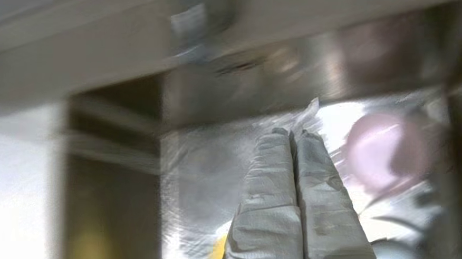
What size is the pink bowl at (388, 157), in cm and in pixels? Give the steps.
Physical size ≈ 11.4 cm
Edge pixels: (377, 113), (397, 193)
Size in the image = √((397 − 377)² + (193 − 113)²) = 82 px
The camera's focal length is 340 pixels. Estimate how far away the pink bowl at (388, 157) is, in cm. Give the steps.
Distance from the camera = focal length × physical size / size in the image = 340 × 11.4 / 82 = 47.3 cm
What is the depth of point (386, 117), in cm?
46.6
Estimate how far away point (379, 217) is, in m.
0.468
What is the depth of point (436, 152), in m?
0.440
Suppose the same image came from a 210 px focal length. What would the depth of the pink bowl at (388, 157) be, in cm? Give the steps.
Distance from the camera = focal length × physical size / size in the image = 210 × 11.4 / 82 = 29.2 cm
